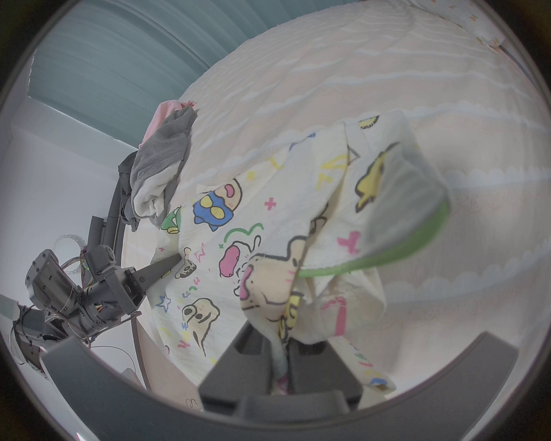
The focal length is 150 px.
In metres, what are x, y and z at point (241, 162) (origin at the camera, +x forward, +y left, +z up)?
(0.181, 0.043, 0.074)

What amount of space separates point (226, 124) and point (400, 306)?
0.326 m

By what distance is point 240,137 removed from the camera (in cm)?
19.8

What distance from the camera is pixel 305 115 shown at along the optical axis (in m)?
0.147

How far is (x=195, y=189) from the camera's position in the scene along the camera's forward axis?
232 millimetres

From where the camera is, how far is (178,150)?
11.02 inches

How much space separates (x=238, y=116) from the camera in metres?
0.220

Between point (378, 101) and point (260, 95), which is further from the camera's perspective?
point (260, 95)

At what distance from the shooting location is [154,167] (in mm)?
253

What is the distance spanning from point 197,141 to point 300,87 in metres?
0.246

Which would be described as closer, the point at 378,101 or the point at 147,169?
the point at 378,101

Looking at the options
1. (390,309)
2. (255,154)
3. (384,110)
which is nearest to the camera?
(390,309)

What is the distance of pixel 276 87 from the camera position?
18.9 centimetres

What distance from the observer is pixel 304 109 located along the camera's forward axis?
0.149 m

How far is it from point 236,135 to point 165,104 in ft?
1.442

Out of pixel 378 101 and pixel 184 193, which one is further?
pixel 184 193

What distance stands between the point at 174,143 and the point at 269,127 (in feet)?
0.841

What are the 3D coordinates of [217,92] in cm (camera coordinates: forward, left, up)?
(34.6, 17.7, 38.8)

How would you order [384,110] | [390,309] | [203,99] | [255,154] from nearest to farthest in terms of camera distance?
[390,309], [384,110], [255,154], [203,99]

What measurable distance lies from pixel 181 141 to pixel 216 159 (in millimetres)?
176

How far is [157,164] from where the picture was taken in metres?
0.257

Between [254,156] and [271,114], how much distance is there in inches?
2.81

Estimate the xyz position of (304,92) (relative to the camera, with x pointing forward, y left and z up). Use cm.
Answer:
(15.7, -3.8, 17.0)
